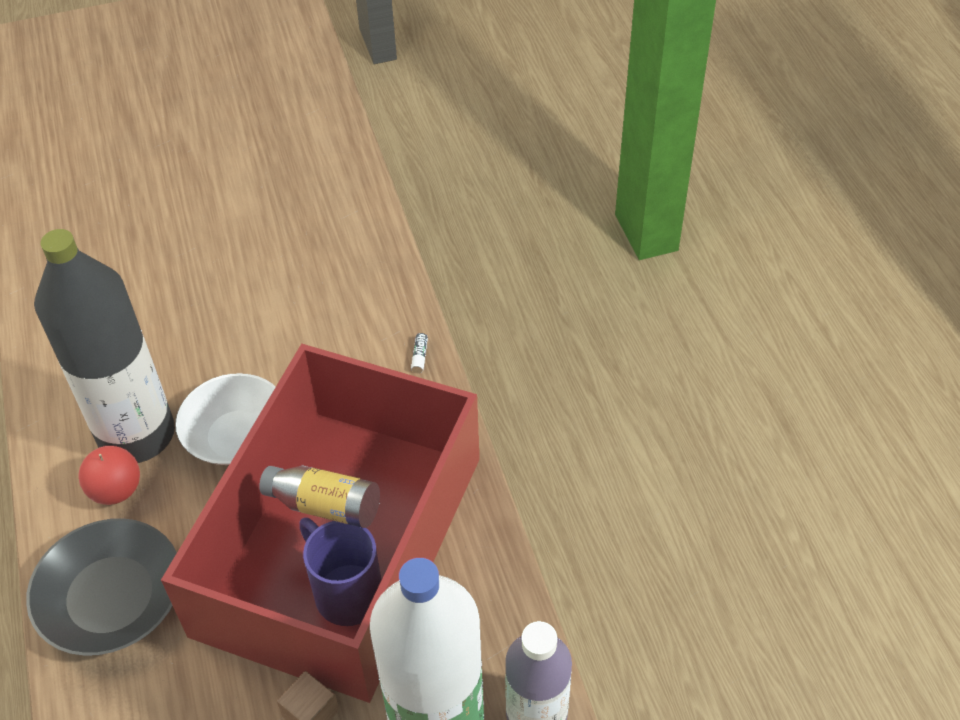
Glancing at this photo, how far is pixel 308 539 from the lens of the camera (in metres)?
1.219

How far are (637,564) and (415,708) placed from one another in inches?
45.82

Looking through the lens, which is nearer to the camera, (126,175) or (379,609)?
(379,609)

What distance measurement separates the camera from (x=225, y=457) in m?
1.386

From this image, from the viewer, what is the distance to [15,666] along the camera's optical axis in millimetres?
2061

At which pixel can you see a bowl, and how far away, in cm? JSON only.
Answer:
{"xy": [221, 415], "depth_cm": 142.2}

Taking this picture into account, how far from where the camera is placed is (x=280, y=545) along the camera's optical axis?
131.8cm

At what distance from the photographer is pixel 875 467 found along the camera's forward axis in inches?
89.15

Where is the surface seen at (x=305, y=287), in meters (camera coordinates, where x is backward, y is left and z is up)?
(-1.546, 0.215, 0.089)

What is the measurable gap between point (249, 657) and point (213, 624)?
5.9cm

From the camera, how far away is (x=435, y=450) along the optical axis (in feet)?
4.554

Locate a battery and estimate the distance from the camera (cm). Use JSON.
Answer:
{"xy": [419, 353], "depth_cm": 145.9}

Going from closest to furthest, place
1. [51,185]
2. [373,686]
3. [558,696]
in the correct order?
[558,696]
[373,686]
[51,185]

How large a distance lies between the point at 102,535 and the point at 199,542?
0.544 ft

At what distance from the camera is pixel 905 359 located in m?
2.415

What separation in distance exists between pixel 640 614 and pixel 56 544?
108.9 centimetres

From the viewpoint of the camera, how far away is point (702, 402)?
236.2 centimetres

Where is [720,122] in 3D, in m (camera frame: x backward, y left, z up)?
(-2.846, -0.545, 0.539)

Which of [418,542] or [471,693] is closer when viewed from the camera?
[471,693]
